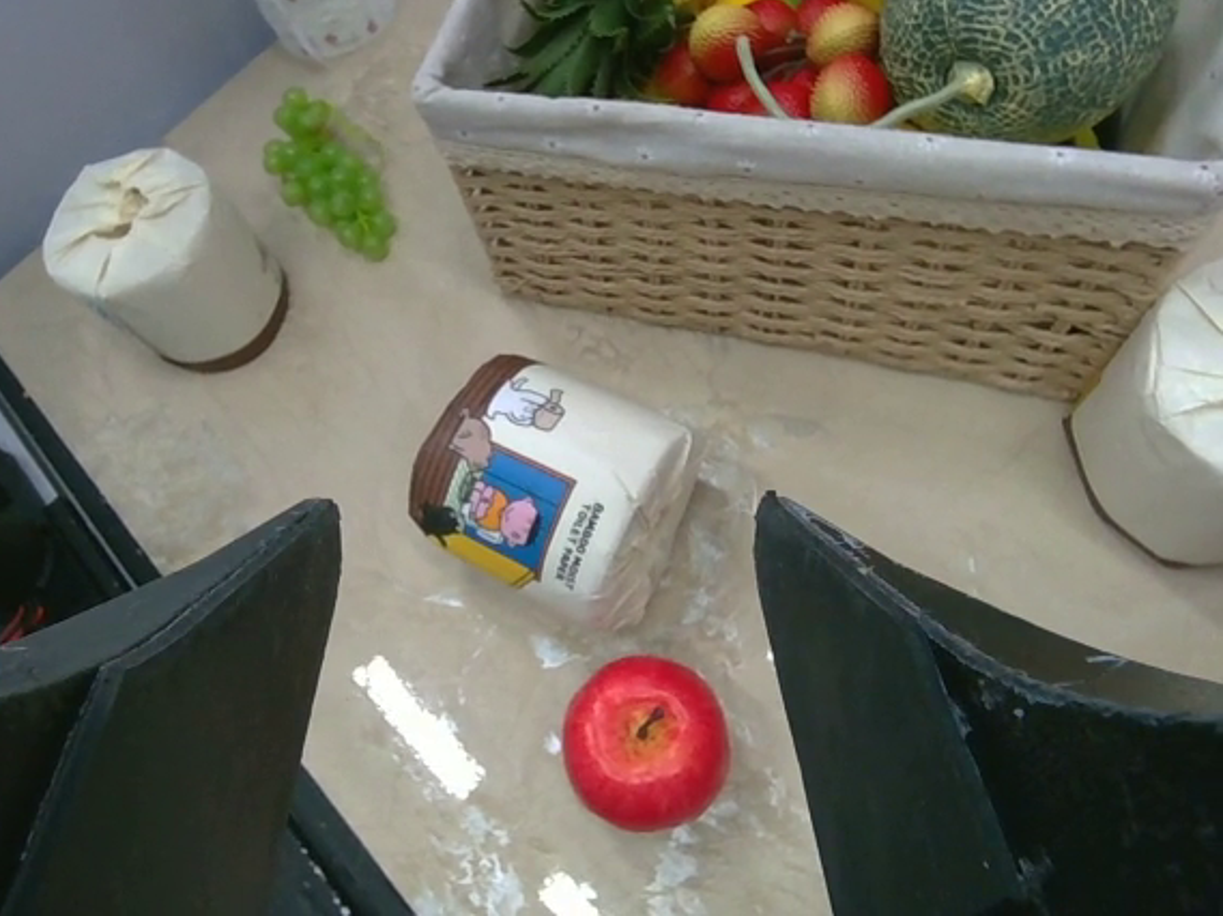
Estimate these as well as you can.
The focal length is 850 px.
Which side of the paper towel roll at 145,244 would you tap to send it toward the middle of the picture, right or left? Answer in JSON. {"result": "left"}
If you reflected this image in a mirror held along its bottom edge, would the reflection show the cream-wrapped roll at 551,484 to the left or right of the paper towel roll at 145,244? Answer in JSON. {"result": "right"}
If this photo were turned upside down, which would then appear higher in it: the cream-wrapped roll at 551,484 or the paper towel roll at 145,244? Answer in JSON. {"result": "the cream-wrapped roll"}
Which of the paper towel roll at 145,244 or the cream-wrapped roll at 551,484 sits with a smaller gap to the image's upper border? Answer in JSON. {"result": "the paper towel roll"}
